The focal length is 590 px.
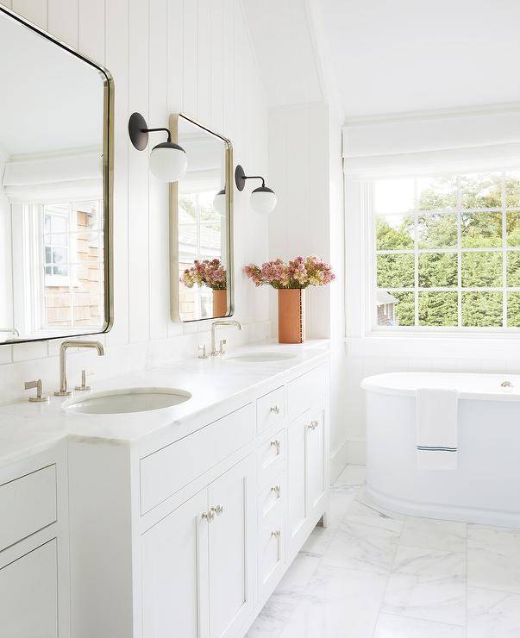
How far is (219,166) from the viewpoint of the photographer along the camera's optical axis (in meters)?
2.95

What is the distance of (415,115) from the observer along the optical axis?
3.86m

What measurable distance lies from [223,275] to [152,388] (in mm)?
1211

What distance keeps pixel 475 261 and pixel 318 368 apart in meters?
1.79

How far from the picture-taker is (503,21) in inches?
126

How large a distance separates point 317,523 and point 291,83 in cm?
254

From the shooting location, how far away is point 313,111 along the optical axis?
11.8 ft

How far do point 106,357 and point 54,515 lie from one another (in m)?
0.89

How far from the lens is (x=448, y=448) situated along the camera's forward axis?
3.05 m

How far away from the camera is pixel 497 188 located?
3.98m

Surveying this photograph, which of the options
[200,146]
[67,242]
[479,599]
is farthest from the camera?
[200,146]

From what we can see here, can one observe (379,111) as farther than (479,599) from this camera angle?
Yes

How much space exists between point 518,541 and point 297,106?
8.93ft

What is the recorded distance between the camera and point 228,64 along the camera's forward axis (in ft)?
10.2

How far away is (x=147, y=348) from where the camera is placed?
2.33m

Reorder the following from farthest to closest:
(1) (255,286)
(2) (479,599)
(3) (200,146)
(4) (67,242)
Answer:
(1) (255,286)
(3) (200,146)
(2) (479,599)
(4) (67,242)

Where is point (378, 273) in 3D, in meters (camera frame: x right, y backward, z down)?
(0.86, -4.25, -0.33)

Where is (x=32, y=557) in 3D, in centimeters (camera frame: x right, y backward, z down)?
(-46, -118, 48)

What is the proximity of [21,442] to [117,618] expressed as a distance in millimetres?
438

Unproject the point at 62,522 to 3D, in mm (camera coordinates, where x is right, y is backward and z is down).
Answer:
(-429, -1273, 441)

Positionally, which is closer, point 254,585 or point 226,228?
point 254,585

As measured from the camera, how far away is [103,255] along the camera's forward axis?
6.71 feet

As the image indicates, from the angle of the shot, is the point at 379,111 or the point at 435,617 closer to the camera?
the point at 435,617
